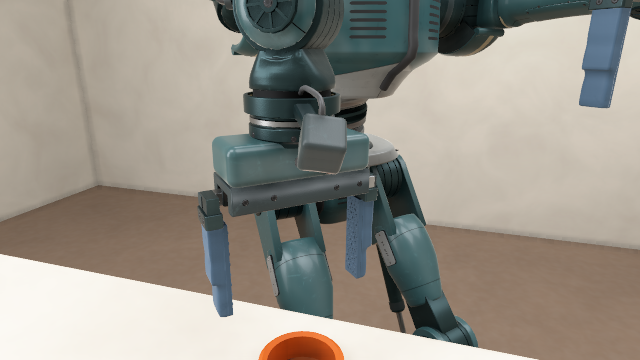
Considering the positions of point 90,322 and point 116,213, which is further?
point 116,213

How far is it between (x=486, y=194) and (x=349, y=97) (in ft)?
6.457

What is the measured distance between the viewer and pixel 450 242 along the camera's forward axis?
2.336 m

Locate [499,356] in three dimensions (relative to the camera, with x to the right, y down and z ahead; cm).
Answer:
(18.6, 18.3, 41.8)

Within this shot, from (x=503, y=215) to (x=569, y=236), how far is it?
14.81 inches

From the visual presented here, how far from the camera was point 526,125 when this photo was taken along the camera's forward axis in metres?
2.248

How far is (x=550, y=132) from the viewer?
7.292 ft

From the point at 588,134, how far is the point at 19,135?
3466mm

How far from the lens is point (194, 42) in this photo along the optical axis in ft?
8.855

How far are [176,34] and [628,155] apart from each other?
2.805 m

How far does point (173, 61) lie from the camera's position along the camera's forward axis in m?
2.787

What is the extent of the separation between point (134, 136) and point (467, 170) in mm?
2403

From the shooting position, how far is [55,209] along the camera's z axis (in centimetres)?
280.1

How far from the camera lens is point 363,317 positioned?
5.479 ft

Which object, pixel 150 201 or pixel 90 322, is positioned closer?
pixel 90 322

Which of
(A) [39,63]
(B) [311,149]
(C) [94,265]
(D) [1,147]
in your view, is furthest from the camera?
(A) [39,63]

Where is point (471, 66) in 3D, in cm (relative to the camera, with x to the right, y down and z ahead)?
(84.4, -63.2, 224.5)

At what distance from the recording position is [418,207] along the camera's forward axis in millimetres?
925

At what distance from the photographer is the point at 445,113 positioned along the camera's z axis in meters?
2.357

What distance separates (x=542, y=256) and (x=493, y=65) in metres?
1.072

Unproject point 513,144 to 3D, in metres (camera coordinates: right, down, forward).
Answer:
(1.102, -0.202, 2.296)

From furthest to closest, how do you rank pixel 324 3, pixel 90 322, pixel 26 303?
pixel 26 303, pixel 90 322, pixel 324 3

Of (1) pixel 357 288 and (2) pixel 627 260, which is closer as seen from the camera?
(1) pixel 357 288
